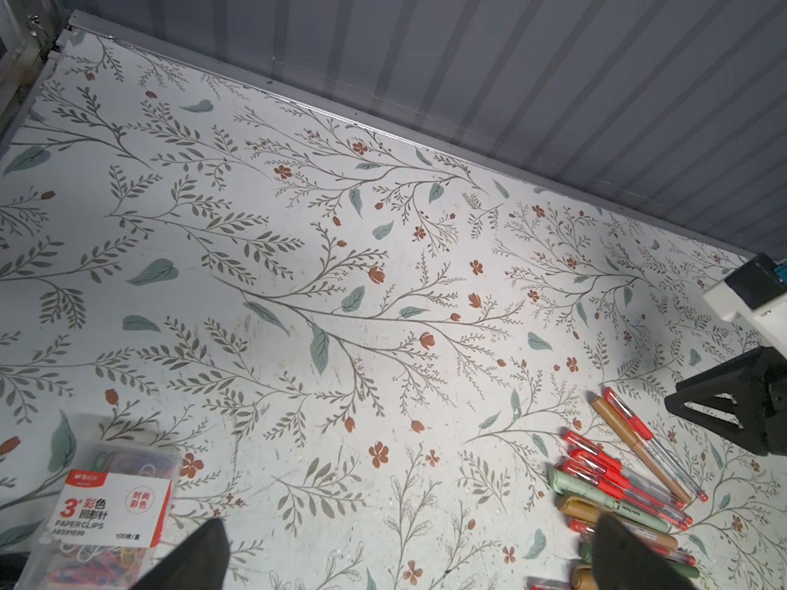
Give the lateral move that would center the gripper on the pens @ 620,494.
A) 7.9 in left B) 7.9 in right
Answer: B)
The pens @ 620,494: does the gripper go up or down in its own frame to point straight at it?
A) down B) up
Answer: A)
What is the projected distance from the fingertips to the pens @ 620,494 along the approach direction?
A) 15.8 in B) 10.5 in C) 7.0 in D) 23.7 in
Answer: C)
